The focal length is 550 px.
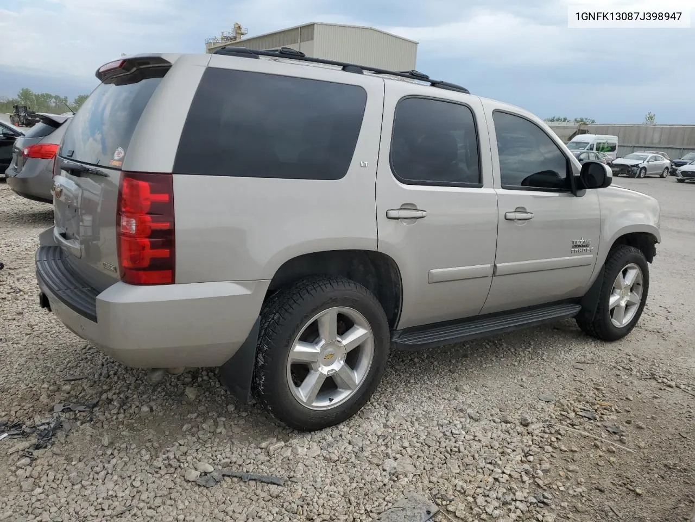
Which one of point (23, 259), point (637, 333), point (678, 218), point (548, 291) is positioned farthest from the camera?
point (678, 218)

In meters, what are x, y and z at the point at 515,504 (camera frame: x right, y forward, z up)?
(0.76, 2.51, -1.10)

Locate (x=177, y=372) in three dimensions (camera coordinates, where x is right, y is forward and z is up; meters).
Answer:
(-0.84, 2.74, -0.55)

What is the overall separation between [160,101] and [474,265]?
79.3 inches

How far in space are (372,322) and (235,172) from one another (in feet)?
3.61

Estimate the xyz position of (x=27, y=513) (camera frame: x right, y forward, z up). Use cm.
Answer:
(-132, 229, -104)

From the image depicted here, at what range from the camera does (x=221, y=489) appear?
2.52 meters

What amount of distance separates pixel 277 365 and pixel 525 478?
1.32 meters

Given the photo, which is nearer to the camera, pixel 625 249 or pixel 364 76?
pixel 364 76

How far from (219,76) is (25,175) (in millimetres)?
5932

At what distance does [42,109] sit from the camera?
38.3 m

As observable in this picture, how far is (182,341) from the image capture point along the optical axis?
2.47 metres

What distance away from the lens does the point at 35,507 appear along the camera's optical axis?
232 centimetres

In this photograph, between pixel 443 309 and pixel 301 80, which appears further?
pixel 443 309

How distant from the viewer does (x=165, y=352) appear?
2477 millimetres

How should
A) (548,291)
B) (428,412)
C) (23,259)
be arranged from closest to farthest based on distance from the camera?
(428,412)
(548,291)
(23,259)

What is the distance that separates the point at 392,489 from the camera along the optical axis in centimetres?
257

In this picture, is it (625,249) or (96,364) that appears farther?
(625,249)

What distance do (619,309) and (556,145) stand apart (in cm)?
155

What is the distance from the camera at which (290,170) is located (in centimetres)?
266

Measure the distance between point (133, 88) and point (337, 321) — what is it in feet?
5.18

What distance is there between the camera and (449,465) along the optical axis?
277cm

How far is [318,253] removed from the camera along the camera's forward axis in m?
2.92
